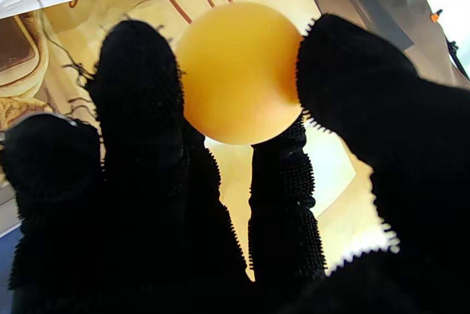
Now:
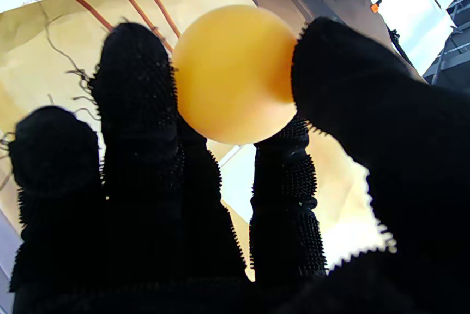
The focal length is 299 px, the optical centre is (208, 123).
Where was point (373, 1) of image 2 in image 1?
[434, 10]
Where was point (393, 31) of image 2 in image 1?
[451, 43]
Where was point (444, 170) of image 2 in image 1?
on the gripper
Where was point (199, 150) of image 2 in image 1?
on the gripper
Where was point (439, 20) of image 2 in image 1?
out of view
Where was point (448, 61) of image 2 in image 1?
out of view
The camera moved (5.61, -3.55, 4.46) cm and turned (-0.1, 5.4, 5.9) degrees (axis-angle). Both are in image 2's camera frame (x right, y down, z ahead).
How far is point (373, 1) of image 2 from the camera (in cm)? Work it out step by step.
Same point in image 1: (434, 10)
Lens distortion: small
Without the rotation = (434, 10) rotated by (0.1, -5.4, -5.9) degrees = (381, -4)
Shift in x = 381 - 373 = 8 px, too small to triangulate
Depth by eye ≈ 106.6 cm
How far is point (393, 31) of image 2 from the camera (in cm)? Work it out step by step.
Same point in image 1: (451, 43)
Lens distortion: small
Without the rotation = (451, 43) rotated by (0.1, -5.4, -5.9) degrees = (399, 26)
Shift in x = 399 - 393 = 6 px, too small to triangulate
Depth by eye ≈ 106.6 cm
